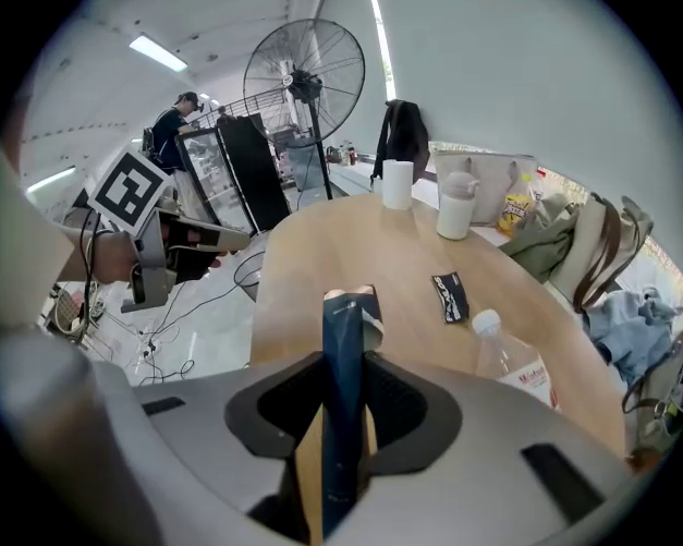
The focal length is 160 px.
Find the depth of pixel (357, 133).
Approx. 1324 mm

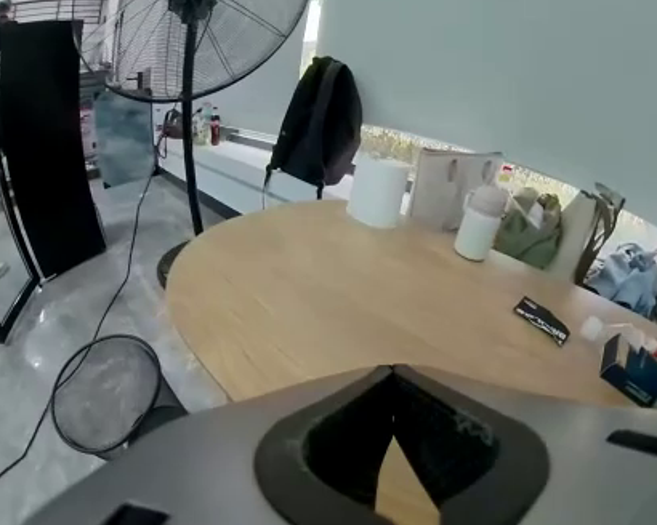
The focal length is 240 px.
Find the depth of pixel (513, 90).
Approx. 493 mm

